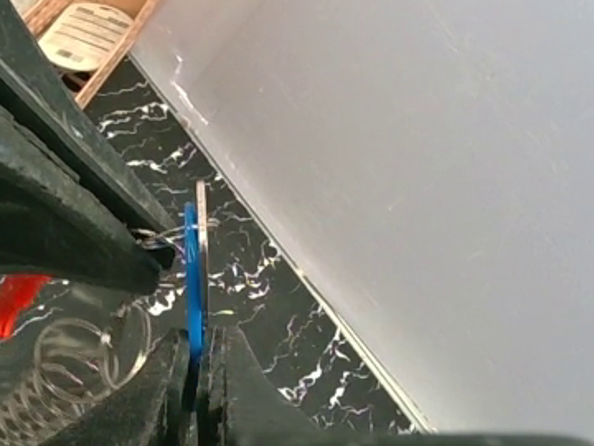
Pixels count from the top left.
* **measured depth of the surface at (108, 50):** 0.680 m
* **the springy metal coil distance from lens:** 0.505 m
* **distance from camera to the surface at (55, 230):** 0.137 m
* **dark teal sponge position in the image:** no dark teal sponge in view
